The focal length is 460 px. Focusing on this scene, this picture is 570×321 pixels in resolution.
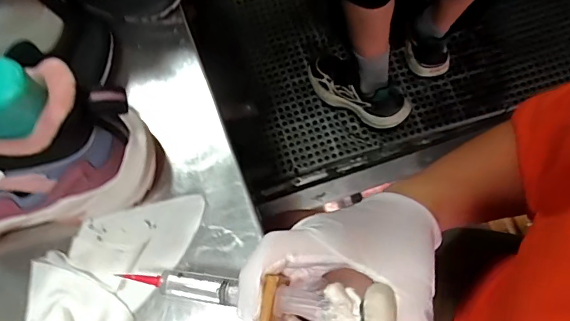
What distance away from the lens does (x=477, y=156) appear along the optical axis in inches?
15.00

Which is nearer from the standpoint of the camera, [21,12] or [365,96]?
[21,12]

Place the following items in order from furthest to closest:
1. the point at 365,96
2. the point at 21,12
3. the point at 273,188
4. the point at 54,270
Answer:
the point at 273,188
the point at 365,96
the point at 54,270
the point at 21,12

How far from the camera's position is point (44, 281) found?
0.324 metres

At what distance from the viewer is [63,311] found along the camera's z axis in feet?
1.046

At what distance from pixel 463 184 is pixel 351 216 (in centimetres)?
11.8

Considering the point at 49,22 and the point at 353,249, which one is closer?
the point at 353,249

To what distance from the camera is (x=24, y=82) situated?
226mm

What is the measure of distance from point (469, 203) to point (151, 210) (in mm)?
245

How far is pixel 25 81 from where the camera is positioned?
0.742ft

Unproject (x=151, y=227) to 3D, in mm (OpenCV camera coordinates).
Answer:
(-101, 51, 346)

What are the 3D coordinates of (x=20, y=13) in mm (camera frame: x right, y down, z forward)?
(-164, -91, 288)

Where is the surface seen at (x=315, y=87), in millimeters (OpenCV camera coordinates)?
(77, -181, 1158)

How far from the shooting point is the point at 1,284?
382 millimetres

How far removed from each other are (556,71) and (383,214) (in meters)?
1.108

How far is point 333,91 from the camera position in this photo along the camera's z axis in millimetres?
1123

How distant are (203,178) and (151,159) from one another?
0.042 meters

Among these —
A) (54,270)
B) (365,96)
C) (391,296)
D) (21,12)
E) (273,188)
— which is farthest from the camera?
(273,188)

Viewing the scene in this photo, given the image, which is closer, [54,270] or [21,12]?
[21,12]

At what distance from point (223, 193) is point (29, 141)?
0.142 metres

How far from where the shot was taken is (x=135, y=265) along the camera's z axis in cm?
33.5

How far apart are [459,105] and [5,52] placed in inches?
42.44

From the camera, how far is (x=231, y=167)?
0.358 meters
